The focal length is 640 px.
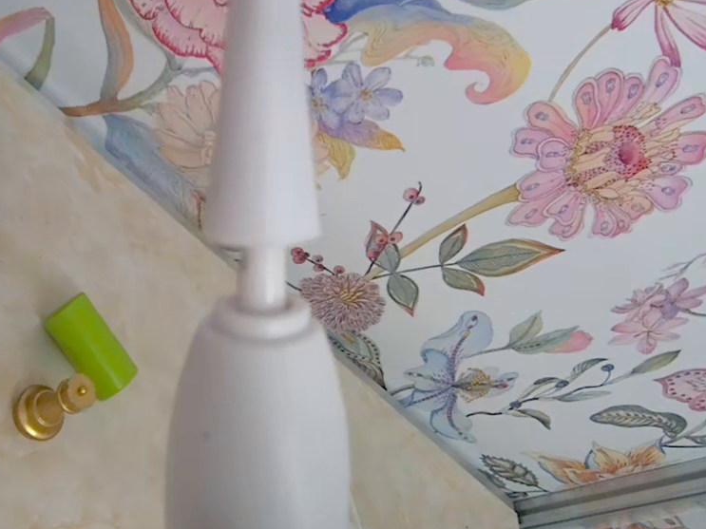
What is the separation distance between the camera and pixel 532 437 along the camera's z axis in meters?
0.807

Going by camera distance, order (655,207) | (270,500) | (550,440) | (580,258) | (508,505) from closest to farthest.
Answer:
(270,500) → (655,207) → (580,258) → (550,440) → (508,505)

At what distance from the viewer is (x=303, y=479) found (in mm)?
69

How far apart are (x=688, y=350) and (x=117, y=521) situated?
57.0 centimetres

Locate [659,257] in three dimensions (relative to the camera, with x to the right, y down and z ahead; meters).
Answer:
(0.254, -0.005, 0.591)

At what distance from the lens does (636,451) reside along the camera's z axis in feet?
2.708

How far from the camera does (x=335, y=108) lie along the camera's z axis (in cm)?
47.5

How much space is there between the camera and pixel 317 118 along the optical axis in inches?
18.90

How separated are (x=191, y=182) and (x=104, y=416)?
0.210m

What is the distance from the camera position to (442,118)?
0.484 meters

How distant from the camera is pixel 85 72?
17.55 inches

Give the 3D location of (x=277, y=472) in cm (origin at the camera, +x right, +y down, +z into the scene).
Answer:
(-0.8, 2.1, 6.8)

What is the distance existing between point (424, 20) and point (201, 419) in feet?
1.319

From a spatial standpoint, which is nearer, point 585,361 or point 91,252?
point 91,252

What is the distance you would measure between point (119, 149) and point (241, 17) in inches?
18.39

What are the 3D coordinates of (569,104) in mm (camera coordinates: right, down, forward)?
(147, -105, 481)

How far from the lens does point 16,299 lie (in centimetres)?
35.5

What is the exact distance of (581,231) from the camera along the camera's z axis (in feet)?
1.862

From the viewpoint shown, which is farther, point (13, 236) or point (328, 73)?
point (328, 73)

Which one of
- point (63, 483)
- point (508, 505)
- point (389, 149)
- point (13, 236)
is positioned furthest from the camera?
point (508, 505)

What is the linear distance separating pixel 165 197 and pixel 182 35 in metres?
0.147

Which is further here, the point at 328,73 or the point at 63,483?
the point at 328,73

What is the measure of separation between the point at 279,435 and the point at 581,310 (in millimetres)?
611
